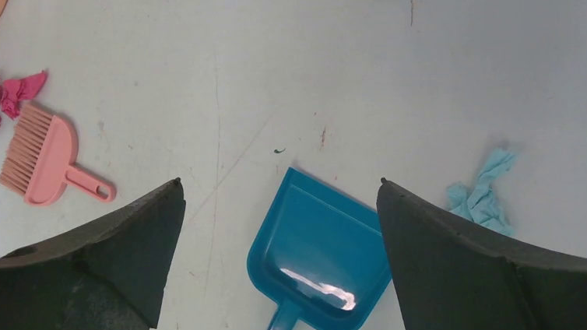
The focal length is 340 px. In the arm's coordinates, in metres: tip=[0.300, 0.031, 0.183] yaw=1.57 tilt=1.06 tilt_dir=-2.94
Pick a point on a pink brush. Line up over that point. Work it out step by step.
Pink brush: pixel (39, 170)
Where the gripper would land: (344, 190)
Gap right in the picture: about -0.395 m
Gap up in the picture: about 0.027 m
Picture right, in the arm's axes = (cos(yaw), sin(yaw)) = (cos(1.57), sin(1.57)) = (0.001, 1.000)
Picture up, in the arm's axes = (-sin(yaw), cos(yaw)) = (-1.000, 0.001)
Move = gap right * picture right + gap up * picture up = -0.395 * (0.001, 1.000) + 0.027 * (-1.000, 0.001) = (-0.027, -0.395) m
New position = tip + move = (0.300, 0.031) + (-0.027, -0.395) = (0.273, -0.364) m
Distance to move = sqrt((-0.027)^2 + (-0.395)^2) = 0.396 m
Lined up before the move (within 0.02 m)? 0.396 >= 0.02, so no
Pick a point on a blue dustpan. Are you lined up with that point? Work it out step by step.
Blue dustpan: pixel (316, 261)
Where the gripper would land: (344, 190)
Gap right in the picture: about -0.027 m
Gap up in the picture: about -0.064 m
Picture right, in the arm's axes = (cos(yaw), sin(yaw)) = (cos(1.57), sin(1.57)) = (0.001, 1.000)
Picture up, in the arm's axes = (-sin(yaw), cos(yaw)) = (-1.000, 0.001)
Move = gap right * picture right + gap up * picture up = -0.027 * (0.001, 1.000) + (-0.064) * (-1.000, 0.001) = (0.064, -0.027) m
New position = tip + move = (0.300, 0.031) + (0.064, -0.027) = (0.364, 0.004) m
Distance to move = sqrt(0.064^2 + (-0.027)^2) = 0.069 m
Lined up (within 0.02 m)? 0.069 >= 0.02, so no
